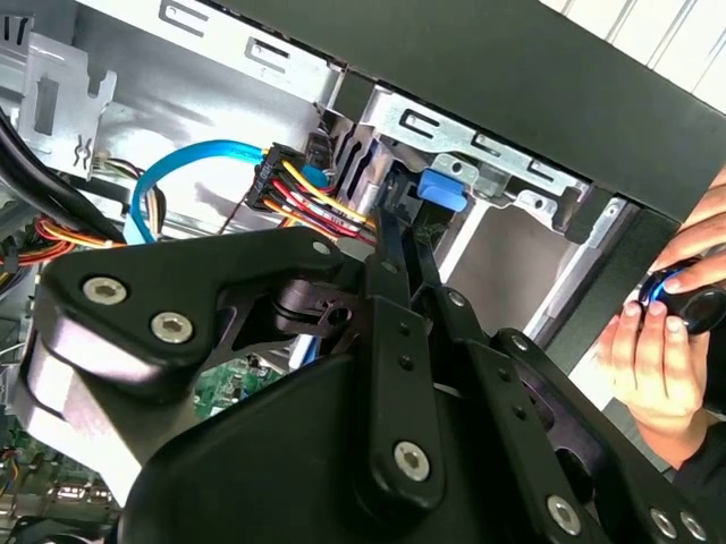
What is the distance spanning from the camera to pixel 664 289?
0.362 metres

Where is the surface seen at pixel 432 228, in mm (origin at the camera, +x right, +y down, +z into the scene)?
(26, -15, 167)

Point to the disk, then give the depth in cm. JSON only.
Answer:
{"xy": [441, 190], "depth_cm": 15.2}

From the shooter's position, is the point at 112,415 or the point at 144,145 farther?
the point at 144,145

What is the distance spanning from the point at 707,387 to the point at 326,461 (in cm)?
45.5

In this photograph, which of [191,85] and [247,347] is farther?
[191,85]

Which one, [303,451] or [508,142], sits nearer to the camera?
[303,451]

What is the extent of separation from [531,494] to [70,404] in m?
0.073

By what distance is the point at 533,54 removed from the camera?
0.125m

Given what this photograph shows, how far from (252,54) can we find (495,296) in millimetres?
175

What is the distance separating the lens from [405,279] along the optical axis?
119 mm

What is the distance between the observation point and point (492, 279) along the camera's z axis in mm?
249

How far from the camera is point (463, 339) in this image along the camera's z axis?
0.106 metres

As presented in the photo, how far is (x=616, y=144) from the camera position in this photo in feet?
0.463

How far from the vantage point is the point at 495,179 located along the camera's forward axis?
0.520 ft

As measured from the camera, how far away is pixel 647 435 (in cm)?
43.7

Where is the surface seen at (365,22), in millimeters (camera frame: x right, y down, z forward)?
(1, -64, 116)

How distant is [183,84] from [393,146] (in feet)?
0.559
